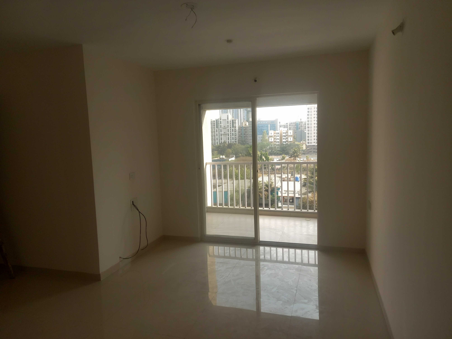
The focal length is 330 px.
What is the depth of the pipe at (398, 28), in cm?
225.0
